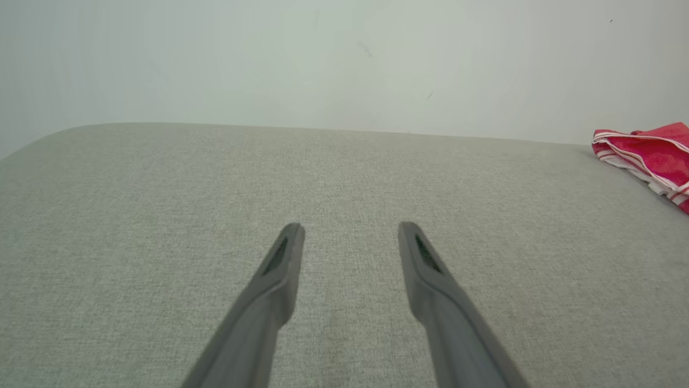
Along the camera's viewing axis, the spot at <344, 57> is 62 centimetres out.
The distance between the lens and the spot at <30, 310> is 17 centimetres.
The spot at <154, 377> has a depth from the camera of 15 centimetres.
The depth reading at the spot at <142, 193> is 26 centimetres.
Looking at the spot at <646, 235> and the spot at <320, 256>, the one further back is the spot at <646, 235>.
